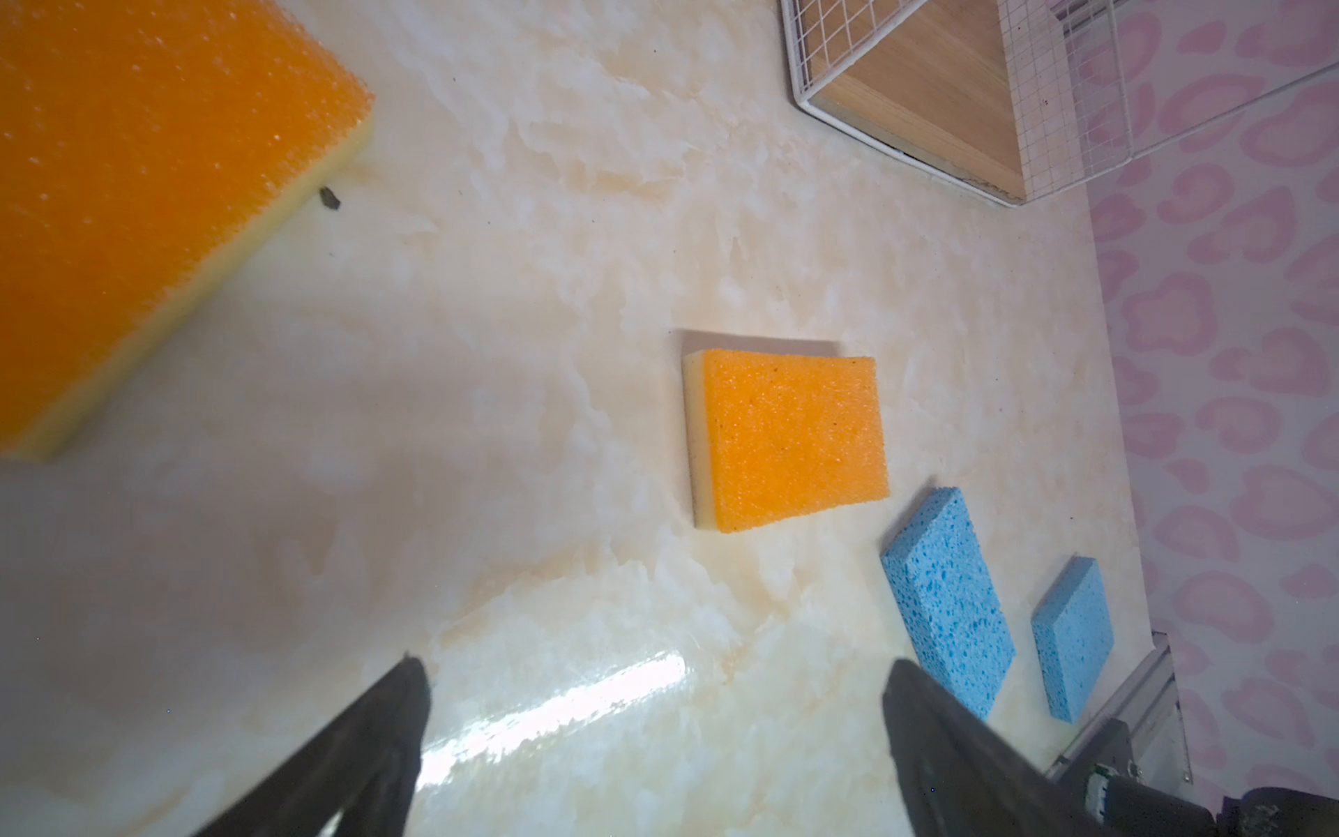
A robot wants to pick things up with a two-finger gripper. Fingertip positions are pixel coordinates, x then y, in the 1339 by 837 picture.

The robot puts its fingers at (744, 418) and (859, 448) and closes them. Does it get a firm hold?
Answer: No

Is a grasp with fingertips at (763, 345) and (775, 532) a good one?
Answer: Yes

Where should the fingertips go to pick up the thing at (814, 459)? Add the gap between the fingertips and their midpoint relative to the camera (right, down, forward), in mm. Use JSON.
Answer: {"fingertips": [[776, 340], [795, 535]], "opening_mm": 90, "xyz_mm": [65, 8, 230]}

